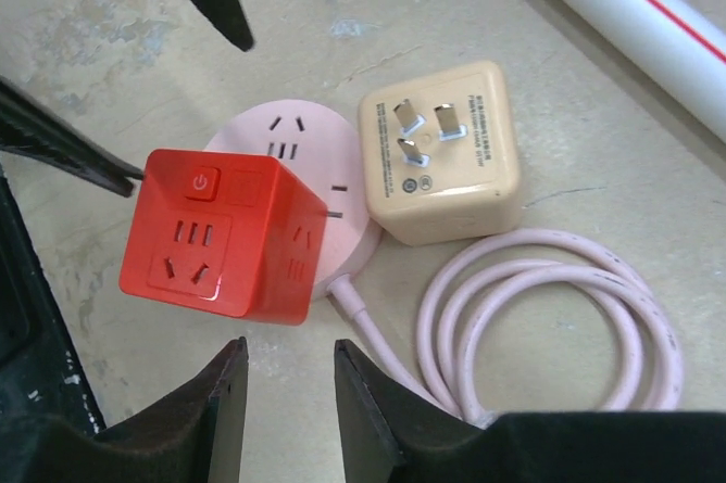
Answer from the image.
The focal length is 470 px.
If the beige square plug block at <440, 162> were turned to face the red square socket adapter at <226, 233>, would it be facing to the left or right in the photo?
left
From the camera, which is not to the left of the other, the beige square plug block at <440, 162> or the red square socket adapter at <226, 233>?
the beige square plug block
